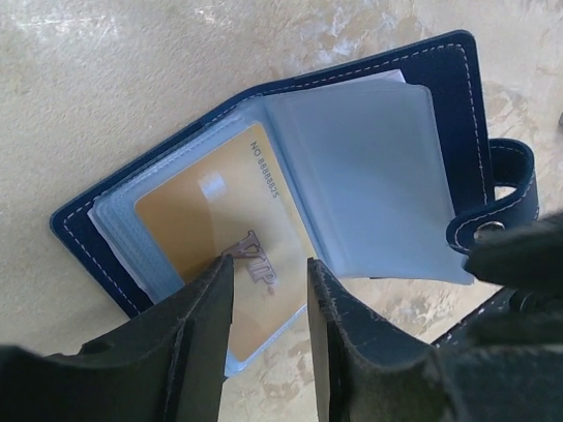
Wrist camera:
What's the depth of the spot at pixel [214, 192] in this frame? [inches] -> approximately 5.7 in
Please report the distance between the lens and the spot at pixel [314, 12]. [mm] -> approximately 158 mm
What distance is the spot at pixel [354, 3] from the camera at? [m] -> approximately 0.168 m
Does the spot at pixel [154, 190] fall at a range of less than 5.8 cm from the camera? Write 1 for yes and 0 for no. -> 0
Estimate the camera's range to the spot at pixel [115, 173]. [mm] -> approximately 131 mm
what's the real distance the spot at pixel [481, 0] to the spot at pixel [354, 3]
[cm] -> approximately 9.8 cm
